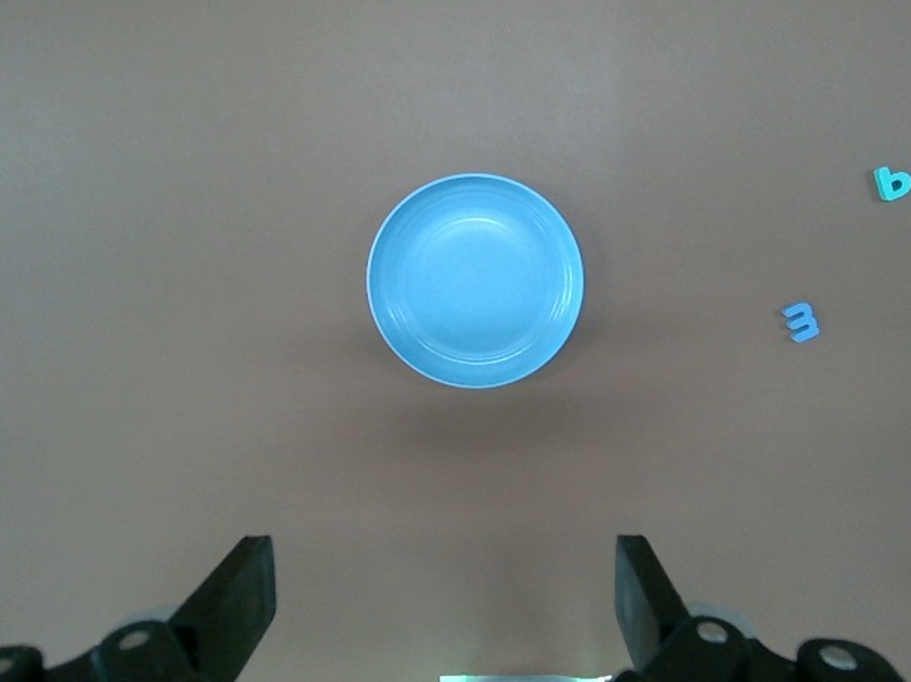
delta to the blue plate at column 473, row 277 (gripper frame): Right: 0.0 cm, up: 7.7 cm and forward: 39.1 cm.
